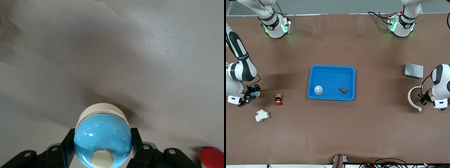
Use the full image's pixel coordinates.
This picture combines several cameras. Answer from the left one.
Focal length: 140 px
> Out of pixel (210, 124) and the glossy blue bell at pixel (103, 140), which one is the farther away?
Pixel (210, 124)
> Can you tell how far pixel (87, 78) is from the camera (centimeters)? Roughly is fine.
15cm
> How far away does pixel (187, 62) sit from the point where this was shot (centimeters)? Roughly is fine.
14cm
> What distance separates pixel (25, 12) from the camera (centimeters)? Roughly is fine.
13cm
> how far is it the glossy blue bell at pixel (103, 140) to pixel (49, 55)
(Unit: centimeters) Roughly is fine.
10cm
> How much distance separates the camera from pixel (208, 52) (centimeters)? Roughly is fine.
14cm
